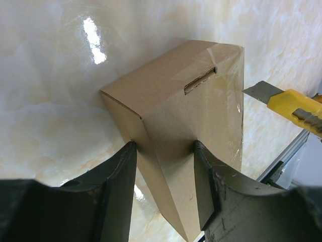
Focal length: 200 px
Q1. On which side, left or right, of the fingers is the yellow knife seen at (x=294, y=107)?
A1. right

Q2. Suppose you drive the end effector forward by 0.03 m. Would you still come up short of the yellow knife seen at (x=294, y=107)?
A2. no

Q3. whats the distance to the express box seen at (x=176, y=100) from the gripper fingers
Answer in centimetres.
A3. ~5.0 cm

